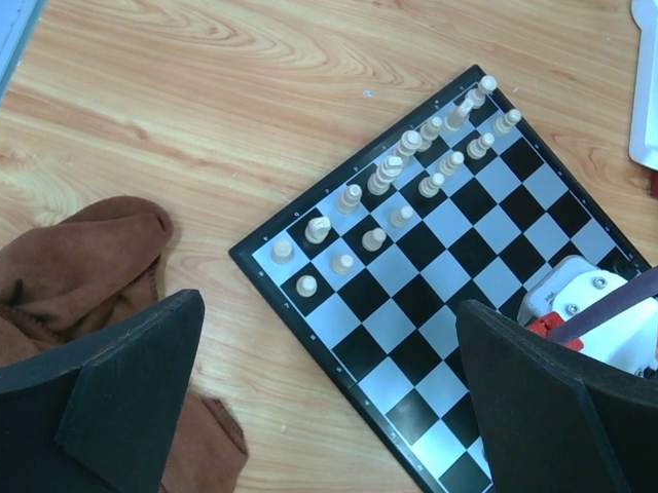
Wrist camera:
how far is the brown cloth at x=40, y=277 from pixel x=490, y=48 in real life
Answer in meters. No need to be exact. A straight line from pixel x=490, y=48 to the brown cloth at x=40, y=277 would be 0.43 meters long.
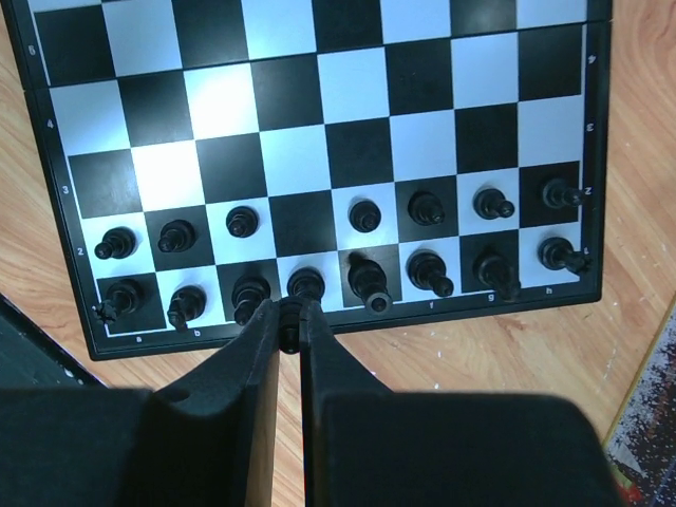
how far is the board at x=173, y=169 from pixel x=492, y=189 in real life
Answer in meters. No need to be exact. A straight line from pixel x=492, y=189 to the board at x=173, y=169 would be 0.16 meters long.
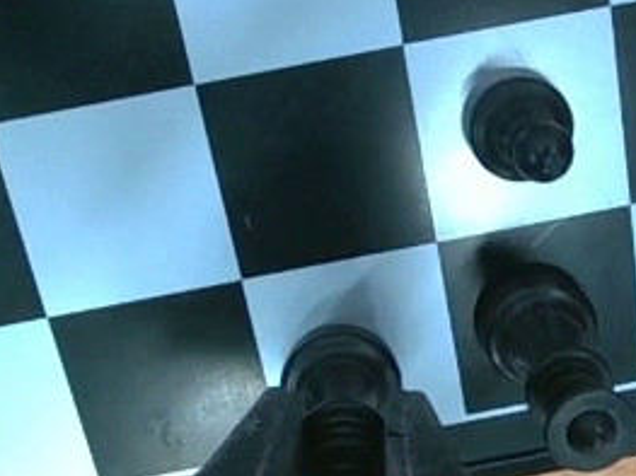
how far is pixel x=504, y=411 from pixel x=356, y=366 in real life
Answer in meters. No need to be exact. A straight line from pixel x=356, y=366 to pixel x=504, y=411 would be 0.03 meters long.
